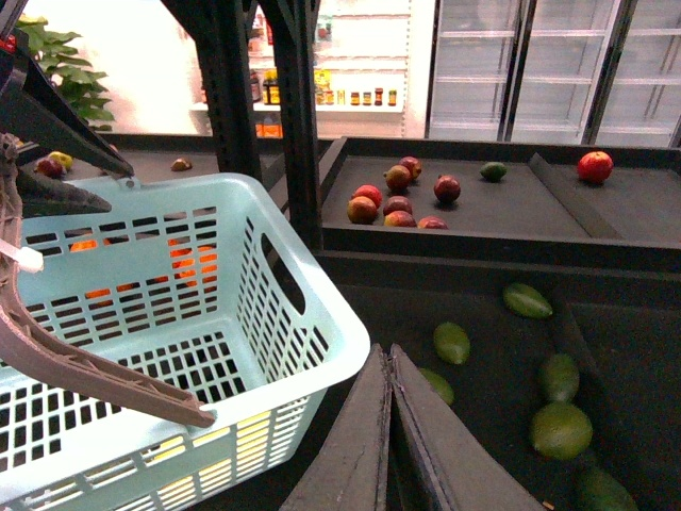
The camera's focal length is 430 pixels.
Prompt: I'd like to know which is nearer the camera: the spot at (395, 363) or the spot at (218, 256).
Response: The spot at (395, 363)

Prompt: I'd like to know which is nearer the camera: the spot at (76, 407) or the spot at (306, 83).
Response: The spot at (76, 407)

Prompt: I'd like to know which is nearer the camera: the spot at (572, 485) or the spot at (549, 208).
Response: The spot at (572, 485)

Prompt: What is the distance between the camera and the spot at (177, 367)?
Response: 47.4 centimeters

Prompt: Give an estimate of the distance between the spot at (218, 256) and the spot at (177, 367).
Response: 13.4 centimeters

Prompt: Judging from the image, how far is the spot at (572, 485) from the spot at (76, 407)?
Response: 57.1 centimeters

